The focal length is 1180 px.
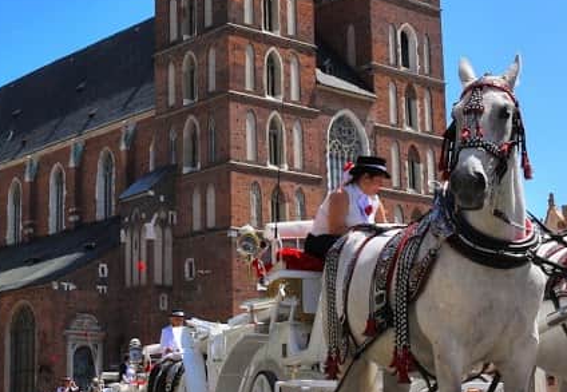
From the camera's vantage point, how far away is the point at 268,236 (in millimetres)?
9331

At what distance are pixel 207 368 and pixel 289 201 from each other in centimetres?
3252

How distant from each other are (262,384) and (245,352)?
2.58 feet

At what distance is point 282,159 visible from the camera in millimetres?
42326

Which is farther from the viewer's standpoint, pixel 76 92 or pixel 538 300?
pixel 76 92

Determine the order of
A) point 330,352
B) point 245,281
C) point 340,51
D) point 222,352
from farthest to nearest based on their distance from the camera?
point 340,51 → point 245,281 → point 222,352 → point 330,352

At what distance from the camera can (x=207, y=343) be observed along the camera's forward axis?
9.73 meters

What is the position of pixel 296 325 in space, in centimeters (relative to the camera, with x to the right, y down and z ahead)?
(8, 90, 825)

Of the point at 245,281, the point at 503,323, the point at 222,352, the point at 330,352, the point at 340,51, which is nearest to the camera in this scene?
the point at 503,323

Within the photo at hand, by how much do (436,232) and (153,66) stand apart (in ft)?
143

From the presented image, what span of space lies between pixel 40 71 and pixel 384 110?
21703 millimetres

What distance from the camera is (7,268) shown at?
49656 mm

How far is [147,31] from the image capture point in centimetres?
5224

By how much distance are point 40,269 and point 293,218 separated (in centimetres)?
1099

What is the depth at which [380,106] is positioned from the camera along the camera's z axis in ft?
152

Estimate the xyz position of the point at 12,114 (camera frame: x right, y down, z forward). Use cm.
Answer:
(-1395, -421, 5985)

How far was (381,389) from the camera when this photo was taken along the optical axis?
763 cm

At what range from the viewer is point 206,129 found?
4228cm

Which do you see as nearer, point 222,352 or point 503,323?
point 503,323

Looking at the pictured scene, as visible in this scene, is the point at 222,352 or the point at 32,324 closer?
the point at 222,352

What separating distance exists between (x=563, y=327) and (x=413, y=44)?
41575 millimetres

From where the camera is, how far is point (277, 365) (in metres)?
8.54

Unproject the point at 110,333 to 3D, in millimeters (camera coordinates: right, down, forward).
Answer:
(-6468, 5154, 43777)
